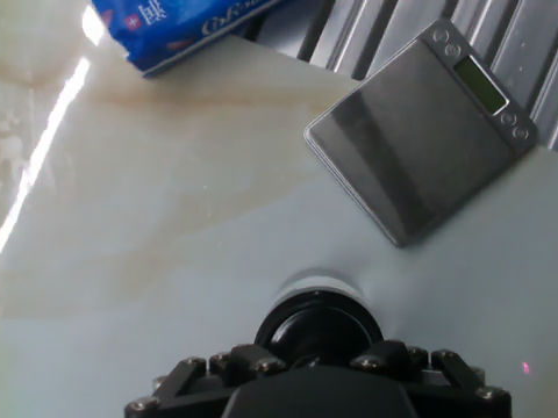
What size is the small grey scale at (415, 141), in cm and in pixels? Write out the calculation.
Actual size ≈ 12.4 cm
Opposite edges: (351, 194), (493, 76)
Size in pixels = √((493 − 351)² + (194 − 76)²) = 185 px
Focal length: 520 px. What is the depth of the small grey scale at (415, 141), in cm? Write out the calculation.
Distance from the camera = focal length × actual size / size in pixels = 520 × 12.4 / 185 = 34.9 cm
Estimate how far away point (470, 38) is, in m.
0.367
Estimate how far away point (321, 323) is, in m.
0.233
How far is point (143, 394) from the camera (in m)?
0.353
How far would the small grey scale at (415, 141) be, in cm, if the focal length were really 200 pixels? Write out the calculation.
Distance from the camera = focal length × actual size / size in pixels = 200 × 12.4 / 185 = 13.4 cm
